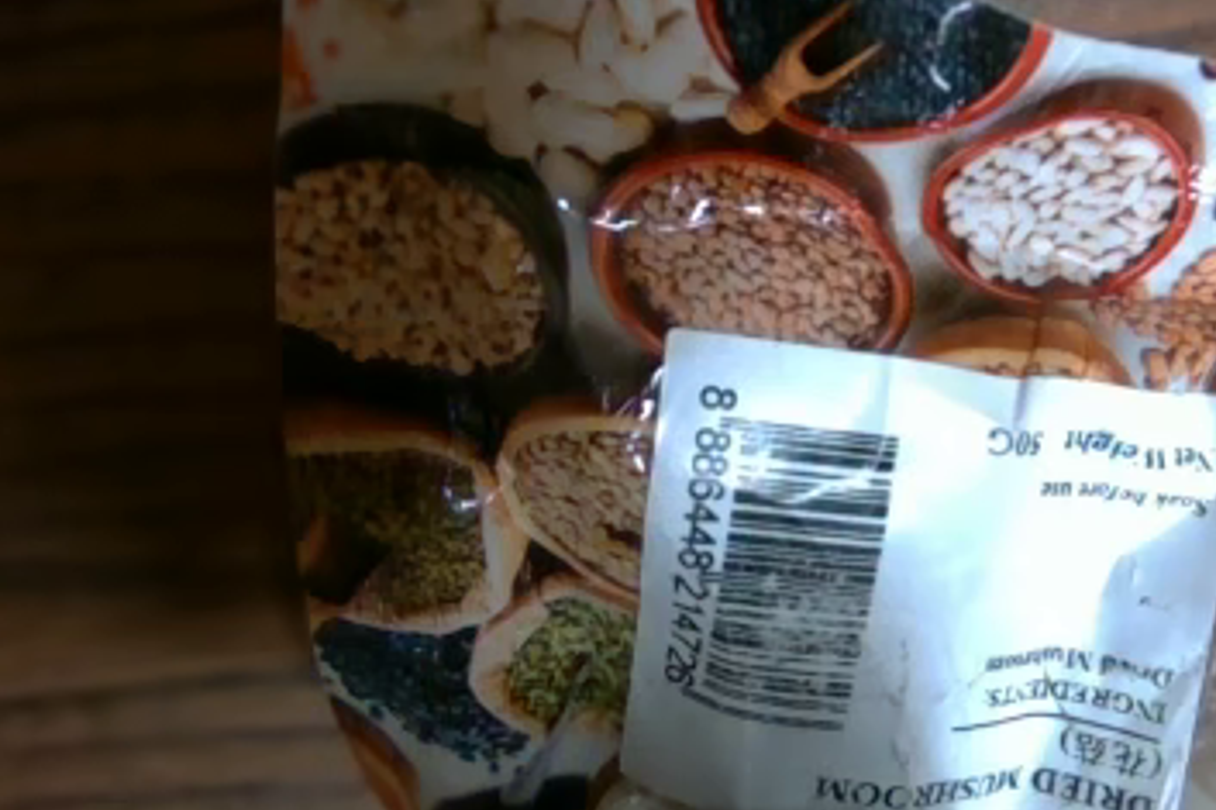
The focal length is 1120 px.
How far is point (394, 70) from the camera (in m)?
0.071
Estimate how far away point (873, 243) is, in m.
0.077
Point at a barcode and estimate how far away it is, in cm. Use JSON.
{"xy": [787, 556], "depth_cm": 8.0}
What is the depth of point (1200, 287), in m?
0.083
